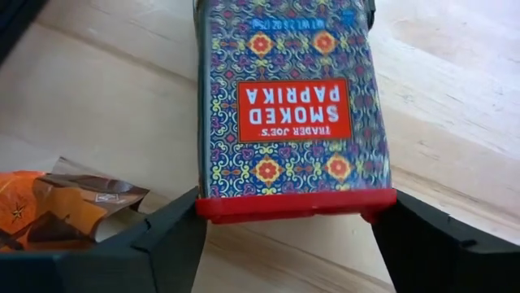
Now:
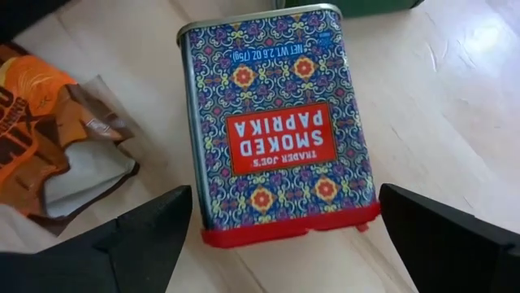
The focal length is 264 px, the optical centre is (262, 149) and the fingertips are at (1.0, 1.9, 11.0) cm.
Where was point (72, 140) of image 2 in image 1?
[96, 220]
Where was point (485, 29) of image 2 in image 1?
out of view
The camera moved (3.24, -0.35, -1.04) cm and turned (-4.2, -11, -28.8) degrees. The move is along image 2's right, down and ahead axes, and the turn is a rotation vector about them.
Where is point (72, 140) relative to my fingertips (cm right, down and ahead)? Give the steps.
In image 1: (96, 220)
Lens distortion: small
With the camera's turn undone = (96, 220) rotated by (4.2, 11, 28.8) degrees = (152, 127)
Parallax in x = 152 - 72 = 80 px
Pixels from centre = 152 - 262 = -110 px
Depth = (focal length · move right - pixels from centre · move ahead) / parallax = (264 · 3.24 - (-110) · (-1.04)) / 80 = (855.36 - 114.4) / 80 = 740.96 / 80 = 9.3 cm
Right of the camera = (x - centre x) · depth / focal length = (72 - 262) · 9.3 / 264 = -6.7 cm
Down from the camera = (y - centre y) · depth / focal length = (140 - 149) · 9.3 / 264 = -0.3 cm
Offset = (right, down, depth) - fingertips = (-6.7, -0.3, 9.3) - (1.0, 1.9, 11.0) = (-7.7, -2.2, -1.7) cm
Is that point where the fingertips would close? no
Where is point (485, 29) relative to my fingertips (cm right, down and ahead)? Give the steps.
In image 1: out of view, so can't triangulate
Estimated depth ≈ 14.7 cm
Right of the camera ≈ 12.6 cm
Down from the camera ≈ -6.7 cm
Offset = (right, down, depth) - fingertips = (12.6, -6.7, 14.7) - (1.0, 1.9, 11.0) = (11.6, -8.6, 3.7) cm
Is that point where the fingertips would close? no
